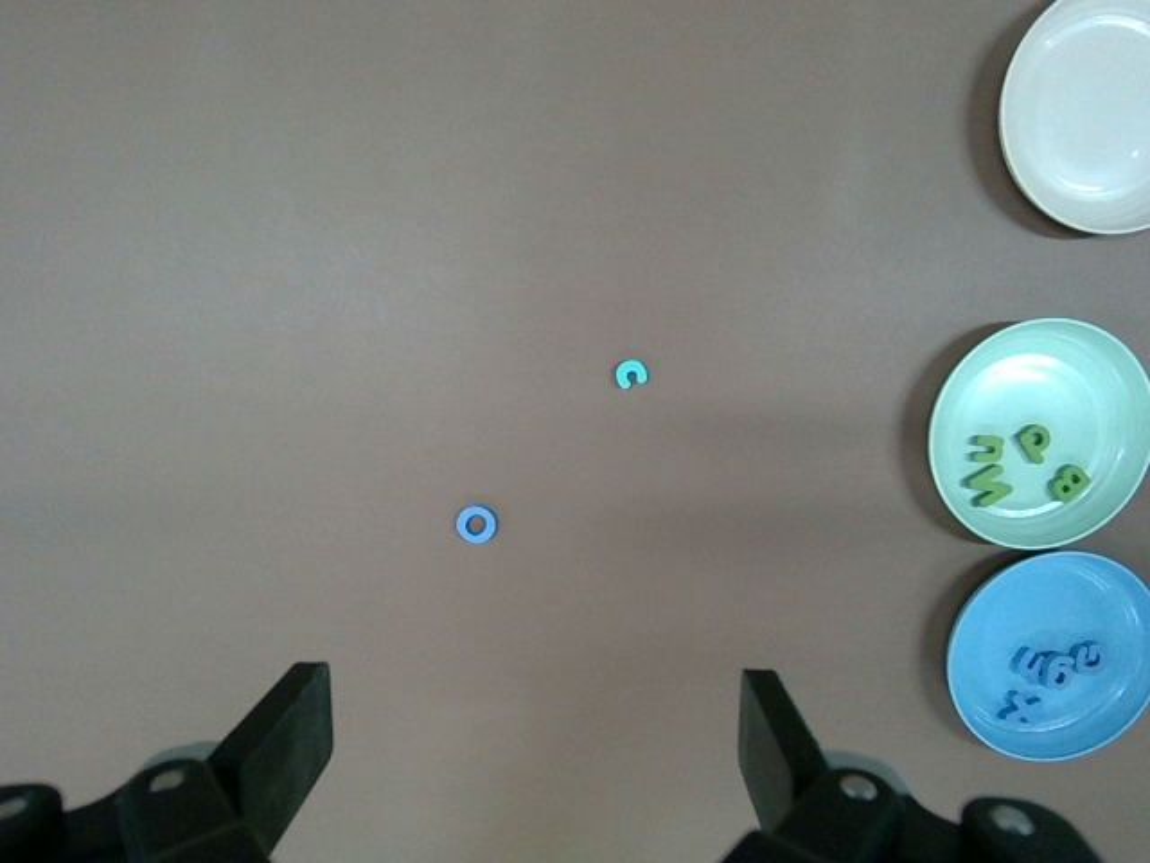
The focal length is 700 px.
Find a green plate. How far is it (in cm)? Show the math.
Pixel: (1039, 421)
Endpoints: (1039, 320), (1039, 547)
Size in the image = 547 − 320 = 227 px
True size ≈ 19.7 cm
Distance from the camera = focal length × true size / size in the image = 700 × 19.7 / 227 = 60.7 cm
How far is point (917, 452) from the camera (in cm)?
61.2
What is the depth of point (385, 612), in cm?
61.0
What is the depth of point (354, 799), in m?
0.632
